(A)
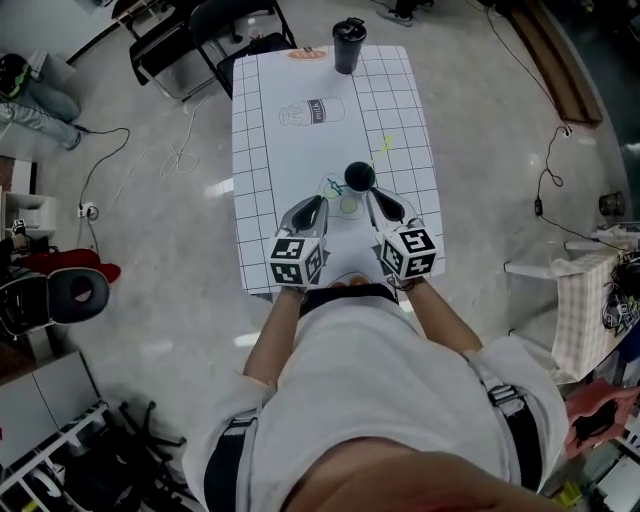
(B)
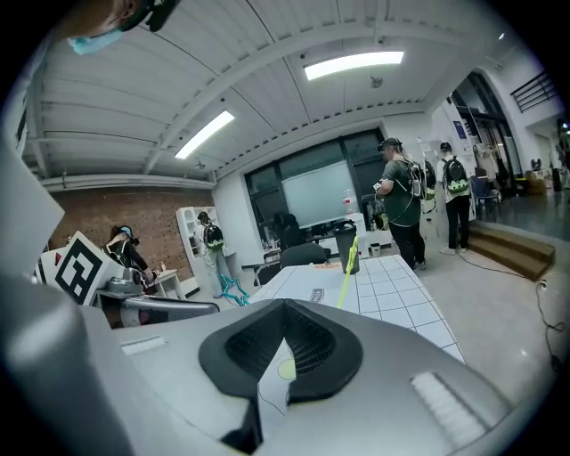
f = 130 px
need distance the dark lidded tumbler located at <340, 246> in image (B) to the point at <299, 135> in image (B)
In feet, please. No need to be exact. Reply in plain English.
Best guess: 9 feet.

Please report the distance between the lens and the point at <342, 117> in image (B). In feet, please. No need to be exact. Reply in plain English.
Looks like 7 feet.

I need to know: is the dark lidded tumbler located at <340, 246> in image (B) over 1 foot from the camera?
Yes

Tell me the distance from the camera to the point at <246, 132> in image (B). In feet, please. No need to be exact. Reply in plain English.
Estimated at 7 feet.

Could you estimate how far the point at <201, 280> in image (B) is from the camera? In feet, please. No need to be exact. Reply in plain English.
It's about 9 feet away.

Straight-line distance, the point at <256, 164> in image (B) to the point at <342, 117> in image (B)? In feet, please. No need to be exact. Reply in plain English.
That's roughly 7 feet.

